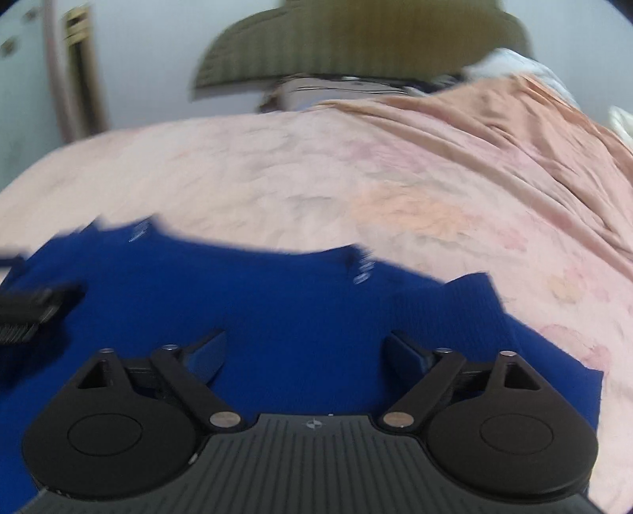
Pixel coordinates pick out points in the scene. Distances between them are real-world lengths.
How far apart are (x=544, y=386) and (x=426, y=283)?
0.117m

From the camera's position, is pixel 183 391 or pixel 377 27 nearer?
pixel 183 391

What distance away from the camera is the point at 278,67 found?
1.045m

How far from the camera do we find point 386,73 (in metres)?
1.119

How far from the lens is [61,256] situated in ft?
0.642

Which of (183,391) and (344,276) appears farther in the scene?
(344,276)

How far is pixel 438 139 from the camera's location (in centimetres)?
33.7

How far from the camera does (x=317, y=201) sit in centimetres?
25.3

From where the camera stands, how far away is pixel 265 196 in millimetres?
263

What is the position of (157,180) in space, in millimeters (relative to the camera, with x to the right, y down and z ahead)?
(-182, -98, 301)

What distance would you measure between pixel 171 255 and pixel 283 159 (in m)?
0.182

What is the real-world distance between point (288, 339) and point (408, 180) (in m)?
0.215

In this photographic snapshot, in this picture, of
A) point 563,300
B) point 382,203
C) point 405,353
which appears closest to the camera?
point 405,353

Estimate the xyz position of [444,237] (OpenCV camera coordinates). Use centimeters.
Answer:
(10.4, -2.2, 21.5)

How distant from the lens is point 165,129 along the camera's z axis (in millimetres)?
458

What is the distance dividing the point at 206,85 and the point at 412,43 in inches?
37.41

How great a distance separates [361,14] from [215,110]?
785 millimetres

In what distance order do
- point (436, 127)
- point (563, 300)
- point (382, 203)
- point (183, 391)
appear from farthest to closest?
point (436, 127) → point (382, 203) → point (563, 300) → point (183, 391)

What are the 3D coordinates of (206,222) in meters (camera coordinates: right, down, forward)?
(-0.090, -0.036, 0.237)

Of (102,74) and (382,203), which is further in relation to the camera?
(102,74)

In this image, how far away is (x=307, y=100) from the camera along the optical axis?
2.436 feet

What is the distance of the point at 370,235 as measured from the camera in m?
0.217

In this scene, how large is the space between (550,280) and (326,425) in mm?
221
